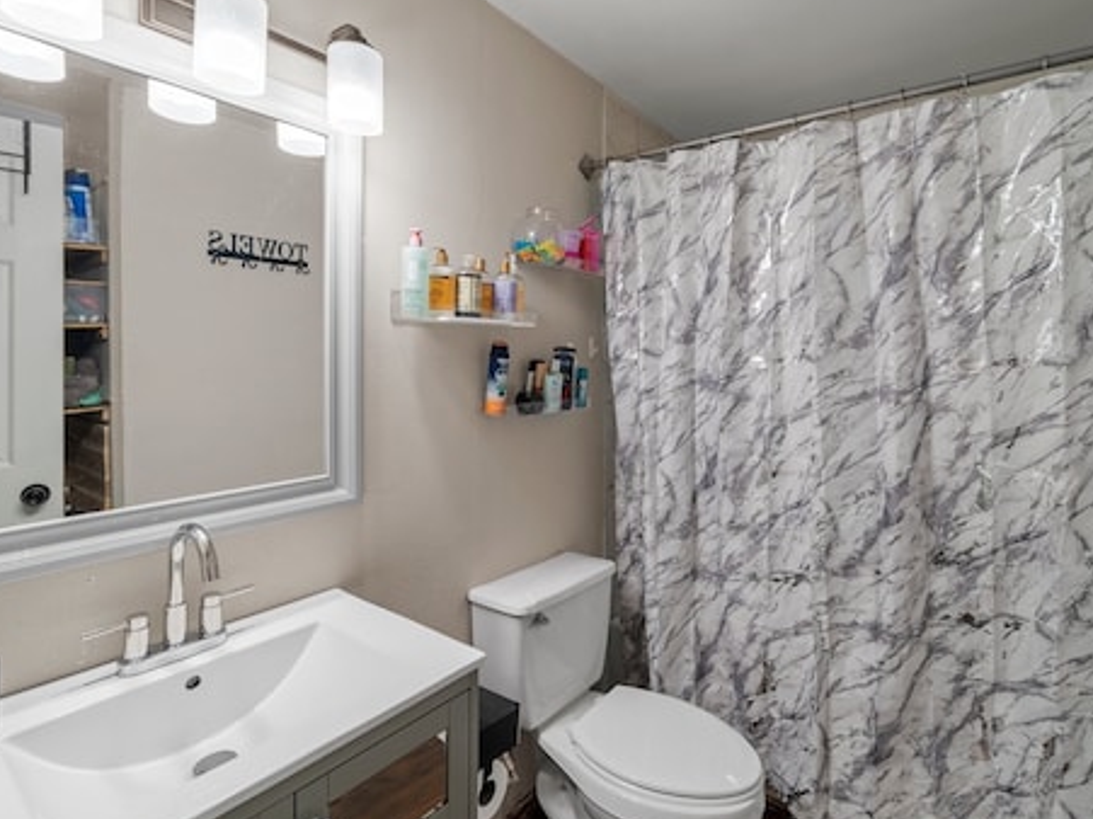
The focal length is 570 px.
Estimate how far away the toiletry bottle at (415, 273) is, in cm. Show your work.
Opposite edges: (418, 228), (412, 318)
Real size: about 21.1 cm
Size in the image = sqrt((418 - 412)^2 + (318 - 228)^2) = 90 px
Distance = focal length * real size / size in the image = 570 * 21.1 / 90 = 133.6 cm
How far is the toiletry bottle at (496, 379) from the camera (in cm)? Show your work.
Opposite edges: (500, 341), (493, 416)
Real size: about 21.2 cm
Size in the image = sqrt((500 - 493)^2 + (416 - 341)^2) = 75 px
Distance = focal length * real size / size in the image = 570 * 21.2 / 75 = 161.1 cm
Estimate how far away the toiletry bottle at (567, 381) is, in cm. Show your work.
Opposite edges: (564, 344), (564, 410)
Real size: about 21.6 cm
Size in the image = 410 - 344 = 66 px
Distance = focal length * real size / size in the image = 570 * 21.6 / 66 = 186.5 cm
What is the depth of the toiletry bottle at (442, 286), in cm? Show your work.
Opposite edges: (442, 247), (442, 316)
Real size: about 16.5 cm
Size in the image = 316 - 247 = 69 px
Distance = focal length * real size / size in the image = 570 * 16.5 / 69 = 136.3 cm
